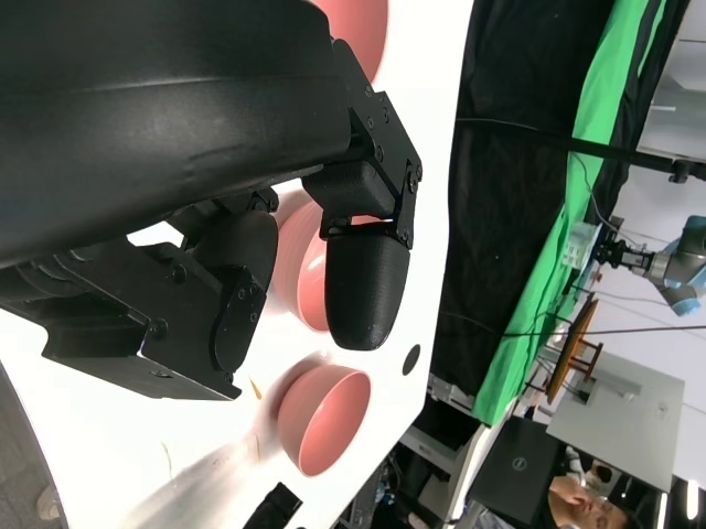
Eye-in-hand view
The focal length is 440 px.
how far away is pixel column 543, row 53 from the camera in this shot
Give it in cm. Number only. 81
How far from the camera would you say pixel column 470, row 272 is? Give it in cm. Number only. 104
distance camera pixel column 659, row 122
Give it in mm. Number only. 1673
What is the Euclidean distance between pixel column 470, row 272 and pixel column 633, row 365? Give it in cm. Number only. 98
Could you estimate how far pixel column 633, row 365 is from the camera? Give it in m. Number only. 1.58
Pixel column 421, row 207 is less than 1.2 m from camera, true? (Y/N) Y
